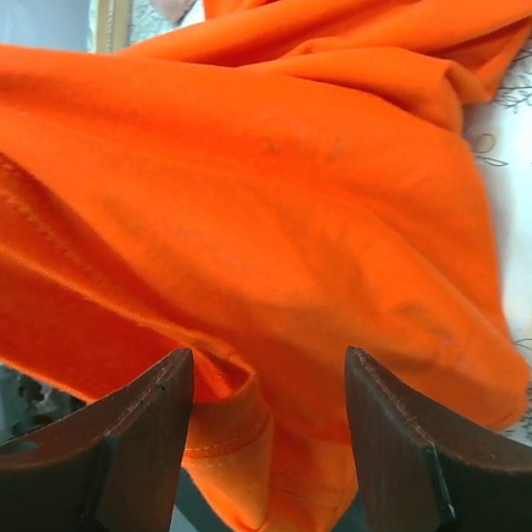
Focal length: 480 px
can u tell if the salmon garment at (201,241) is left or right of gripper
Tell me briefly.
Left, that's it.
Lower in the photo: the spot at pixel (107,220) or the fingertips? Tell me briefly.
In the photo, the fingertips appear lower than the spot at pixel (107,220).
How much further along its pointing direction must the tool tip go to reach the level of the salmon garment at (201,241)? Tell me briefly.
2.7 cm more.
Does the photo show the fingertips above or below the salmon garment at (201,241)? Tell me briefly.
In the photo, the fingertips are below the salmon garment at (201,241).
